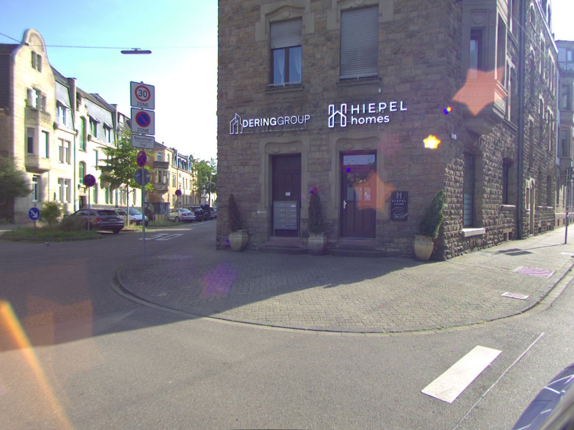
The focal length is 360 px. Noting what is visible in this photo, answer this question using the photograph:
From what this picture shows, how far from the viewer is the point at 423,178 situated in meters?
10.1

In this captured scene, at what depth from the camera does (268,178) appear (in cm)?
1146

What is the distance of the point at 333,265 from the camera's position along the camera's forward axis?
881 centimetres

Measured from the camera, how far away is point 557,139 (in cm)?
2721

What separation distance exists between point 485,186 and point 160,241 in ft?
44.0

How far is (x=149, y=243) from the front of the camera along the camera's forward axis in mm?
15205

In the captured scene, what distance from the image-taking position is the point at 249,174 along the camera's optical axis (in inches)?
454

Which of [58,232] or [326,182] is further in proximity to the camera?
[58,232]

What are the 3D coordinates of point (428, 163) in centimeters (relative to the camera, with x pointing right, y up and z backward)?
(389, 138, -1004)

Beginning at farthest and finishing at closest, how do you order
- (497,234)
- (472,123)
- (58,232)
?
(58,232) > (497,234) > (472,123)

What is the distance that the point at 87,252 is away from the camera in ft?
39.3

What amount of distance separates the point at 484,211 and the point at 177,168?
213 ft

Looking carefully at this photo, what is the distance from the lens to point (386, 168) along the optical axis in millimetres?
10352

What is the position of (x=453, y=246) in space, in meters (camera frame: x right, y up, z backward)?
(4.74, -0.86, -10.41)

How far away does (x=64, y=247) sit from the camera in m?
13.1

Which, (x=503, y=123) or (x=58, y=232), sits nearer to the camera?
(x=503, y=123)

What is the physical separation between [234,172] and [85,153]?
3229 cm

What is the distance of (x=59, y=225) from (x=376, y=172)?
51.3ft

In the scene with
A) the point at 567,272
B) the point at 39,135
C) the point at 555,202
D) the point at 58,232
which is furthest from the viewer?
the point at 39,135

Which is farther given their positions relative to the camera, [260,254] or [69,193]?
[69,193]

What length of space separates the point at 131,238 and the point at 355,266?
12.9m

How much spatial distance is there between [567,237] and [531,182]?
3.53 m

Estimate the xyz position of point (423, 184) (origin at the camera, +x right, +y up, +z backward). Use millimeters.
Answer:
(3781, 825, -10100)
